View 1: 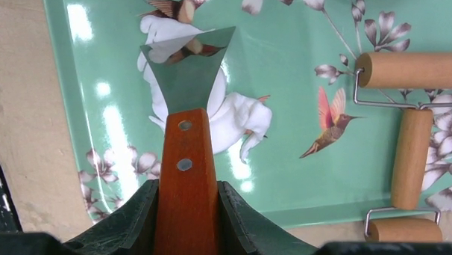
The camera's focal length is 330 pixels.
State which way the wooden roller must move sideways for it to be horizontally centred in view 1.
left

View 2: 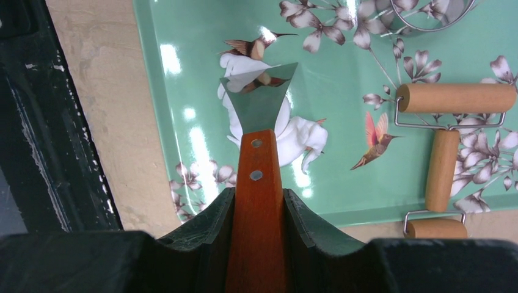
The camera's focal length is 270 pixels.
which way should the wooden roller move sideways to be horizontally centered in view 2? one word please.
left

